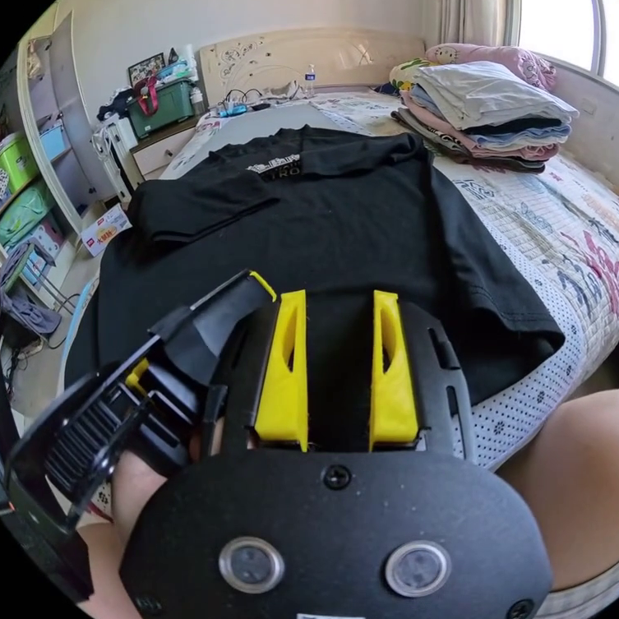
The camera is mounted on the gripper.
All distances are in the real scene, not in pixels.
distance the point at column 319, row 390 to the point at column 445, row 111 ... 62.5 centimeters
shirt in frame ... YES
